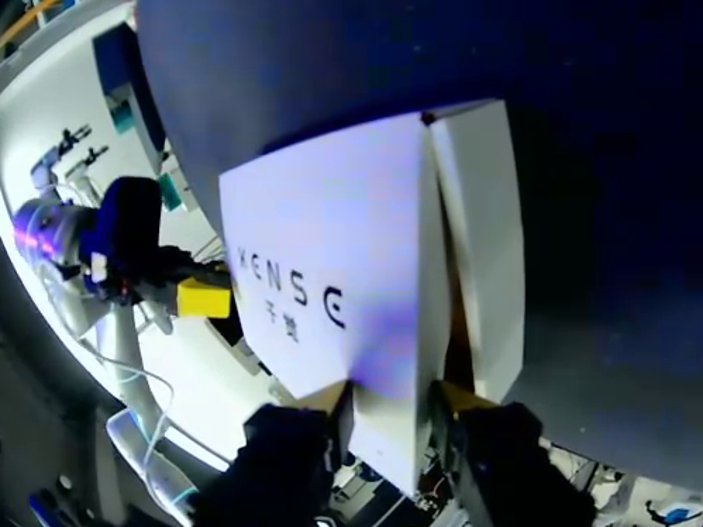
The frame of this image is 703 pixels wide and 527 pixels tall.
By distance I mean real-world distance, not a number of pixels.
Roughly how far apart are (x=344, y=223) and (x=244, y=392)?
3909 millimetres

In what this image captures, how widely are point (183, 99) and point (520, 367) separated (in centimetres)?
46.6

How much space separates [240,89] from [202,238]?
118.51 inches

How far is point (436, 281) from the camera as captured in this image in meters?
0.081

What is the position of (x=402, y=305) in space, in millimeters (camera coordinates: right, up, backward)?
(14, -12, -82)

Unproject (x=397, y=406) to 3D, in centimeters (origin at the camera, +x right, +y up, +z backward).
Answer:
(1.6, -5.2, -9.7)

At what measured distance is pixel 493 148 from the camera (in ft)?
0.243

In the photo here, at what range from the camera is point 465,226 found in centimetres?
7.2

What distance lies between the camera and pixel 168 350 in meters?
2.783

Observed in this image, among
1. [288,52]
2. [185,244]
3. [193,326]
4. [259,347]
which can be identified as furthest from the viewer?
[193,326]

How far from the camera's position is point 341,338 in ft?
0.366

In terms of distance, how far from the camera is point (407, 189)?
7.2 cm

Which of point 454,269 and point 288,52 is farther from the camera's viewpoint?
point 288,52

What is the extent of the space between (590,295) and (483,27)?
102 mm

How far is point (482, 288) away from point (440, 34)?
0.085 meters

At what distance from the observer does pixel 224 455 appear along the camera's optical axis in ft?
10.163

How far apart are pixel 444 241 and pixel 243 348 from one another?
3612 mm

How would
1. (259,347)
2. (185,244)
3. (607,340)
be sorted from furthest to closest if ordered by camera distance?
1. (185,244)
2. (259,347)
3. (607,340)

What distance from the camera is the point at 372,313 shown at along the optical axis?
0.093 metres

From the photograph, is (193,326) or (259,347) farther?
(193,326)

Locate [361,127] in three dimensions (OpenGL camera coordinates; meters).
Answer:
(0.002, 0.039, -0.079)

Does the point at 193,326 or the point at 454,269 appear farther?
the point at 193,326

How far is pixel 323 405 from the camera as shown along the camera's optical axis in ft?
0.293
